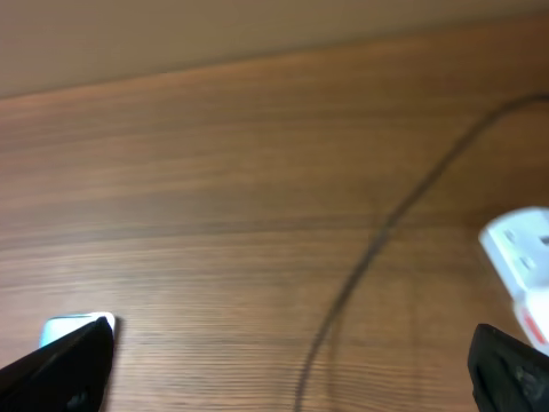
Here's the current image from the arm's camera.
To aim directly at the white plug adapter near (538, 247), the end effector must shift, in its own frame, down.
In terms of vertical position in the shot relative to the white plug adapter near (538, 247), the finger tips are further down.
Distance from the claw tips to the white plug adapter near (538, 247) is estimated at 255 mm.
